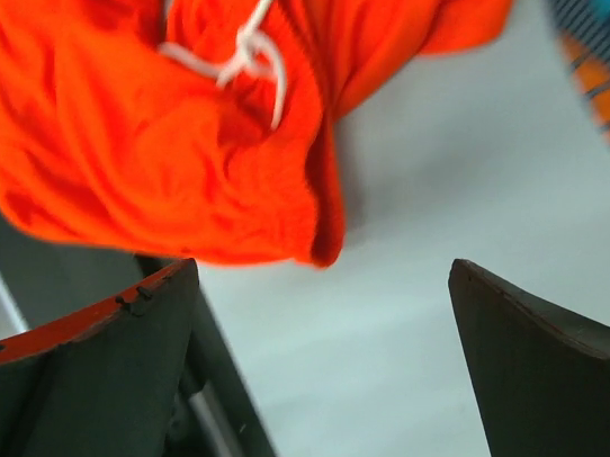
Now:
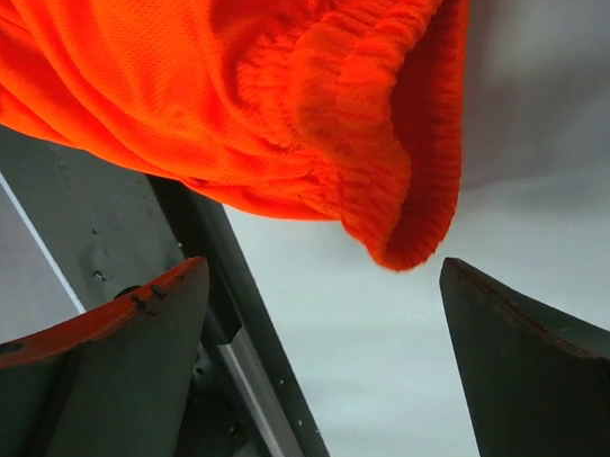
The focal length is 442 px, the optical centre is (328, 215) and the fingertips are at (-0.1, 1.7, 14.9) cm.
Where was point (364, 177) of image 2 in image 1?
[295, 216]
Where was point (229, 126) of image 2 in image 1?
[216, 199]
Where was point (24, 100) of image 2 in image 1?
[55, 214]
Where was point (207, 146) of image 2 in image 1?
[198, 219]
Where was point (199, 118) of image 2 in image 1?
[199, 197]
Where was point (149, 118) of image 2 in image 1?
[162, 205]
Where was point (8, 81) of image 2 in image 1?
[50, 200]
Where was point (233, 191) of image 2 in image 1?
[210, 253]
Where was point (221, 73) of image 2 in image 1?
[222, 165]
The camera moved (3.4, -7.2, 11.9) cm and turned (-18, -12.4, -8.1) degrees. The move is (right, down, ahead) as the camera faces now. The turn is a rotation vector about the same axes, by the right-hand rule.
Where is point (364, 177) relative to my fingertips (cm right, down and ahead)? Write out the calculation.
Same point in image 1: (295, 216)
Lens distortion: small
With the camera's turn undone = (295, 216) rotated by (18, 12.4, 8.1) degrees = (403, 74)
Shift in y = 74 − 177 = -103 px
Pixels from centre = 74 − 215 = -141 px
Depth = (focal length × move down − pixels from centre × move ahead) / shift = (442 × (-7.2) − (-141) × 11.9) / (-103) = (-3182.4 − (-1677.9)) / (-103) = -1504.5 / (-103) = 14.6 cm
Right of the camera = (x − centre x) × depth / focal length = (364 − 328) × 14.6 / 442 = 1.2 cm
Down from the camera = (y − centre y) × depth / focal length = (177 − 215) × 14.6 / 442 = -1.3 cm
Offset = (right, down, depth) − fingertips = (1.2, -1.3, 14.6) − (-0.1, 1.7, 14.9) = (1.3, -3.0, -0.3) cm
Between the fingers? no
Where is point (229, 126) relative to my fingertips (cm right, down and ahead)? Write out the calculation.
Same point in image 1: (216, 199)
Lens distortion: small
With the camera's turn undone = (216, 199) rotated by (18, 12.4, 8.1) degrees = (324, 46)
Shift in x = 324 − 229 = 95 px
Pixels from centre = 324 − 328 = -4 px
Depth = (focal length × move right − pixels from centre × move ahead) / shift = (442 × 3.4 − (-4) × 11.9) / 95 = (1502.8 − (-47.6)) / 95 = 1550.4 / 95 = 16.3 cm
Right of the camera = (x − centre x) × depth / focal length = (229 − 328) × 16.3 / 442 = -3.7 cm
Down from the camera = (y − centre y) × depth / focal length = (126 − 215) × 16.3 / 442 = -3.3 cm
Offset = (right, down, depth) − fingertips = (-3.7, -3.3, 16.3) − (-0.1, 1.7, 14.9) = (-3.6, -5.0, 1.4) cm
Between the fingers? no
